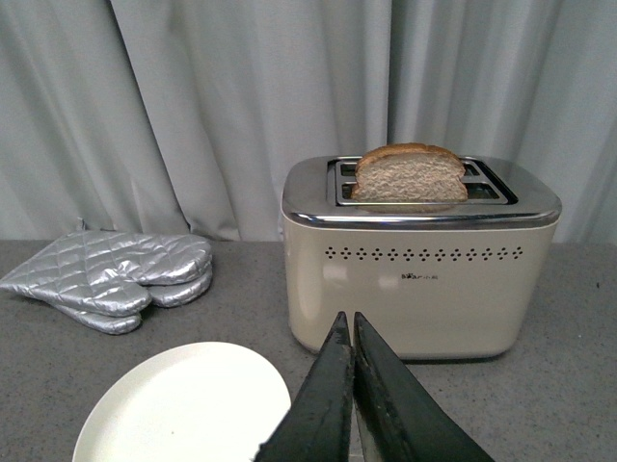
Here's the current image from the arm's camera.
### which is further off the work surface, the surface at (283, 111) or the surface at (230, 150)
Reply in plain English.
Of the surface at (283, 111) and the surface at (230, 150), the surface at (283, 111) is higher.

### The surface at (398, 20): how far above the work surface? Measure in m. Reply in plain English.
Measured up from the work surface, the surface at (398, 20) is at 0.316 m.

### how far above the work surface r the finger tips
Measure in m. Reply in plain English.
The tool tip's height over the work surface is 0.265 m.

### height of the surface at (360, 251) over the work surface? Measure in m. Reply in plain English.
Measured up from the work surface, the surface at (360, 251) is at 0.151 m.

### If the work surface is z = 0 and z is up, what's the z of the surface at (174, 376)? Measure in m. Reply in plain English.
The surface at (174, 376) is 0.000 m above the work surface.

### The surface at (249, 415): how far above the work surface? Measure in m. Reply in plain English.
Measured up from the work surface, the surface at (249, 415) is at 0.000 m.

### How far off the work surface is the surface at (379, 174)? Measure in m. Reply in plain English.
Relative to the work surface, the height of the surface at (379, 174) is 0.205 m.

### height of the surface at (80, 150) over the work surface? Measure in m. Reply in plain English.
Measured up from the work surface, the surface at (80, 150) is at 0.156 m.

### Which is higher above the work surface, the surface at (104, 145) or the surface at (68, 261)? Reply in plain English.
Of the surface at (104, 145) and the surface at (68, 261), the surface at (104, 145) is higher.

